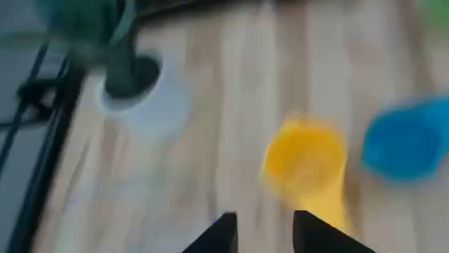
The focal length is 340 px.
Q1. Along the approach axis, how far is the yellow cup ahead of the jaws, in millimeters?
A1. 232 mm forward.

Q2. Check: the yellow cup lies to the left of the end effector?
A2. Nope.

